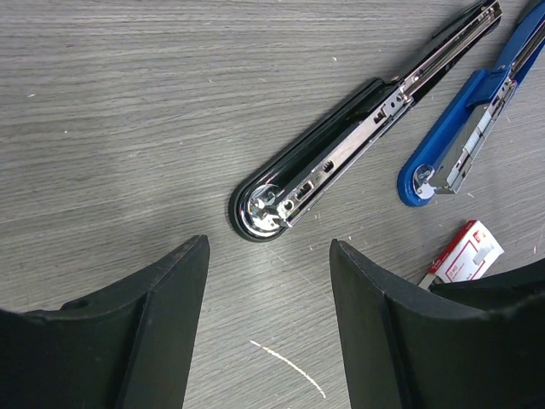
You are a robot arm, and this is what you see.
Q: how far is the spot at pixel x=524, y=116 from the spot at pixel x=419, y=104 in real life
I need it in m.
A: Estimated: 0.155 metres.
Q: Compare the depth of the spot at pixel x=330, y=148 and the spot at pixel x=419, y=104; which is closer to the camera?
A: The closer one is the spot at pixel x=330, y=148.
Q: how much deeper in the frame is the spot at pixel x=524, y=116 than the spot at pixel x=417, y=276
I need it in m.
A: Approximately 0.063 metres.
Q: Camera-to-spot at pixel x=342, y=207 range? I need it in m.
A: Close to 0.246 metres.
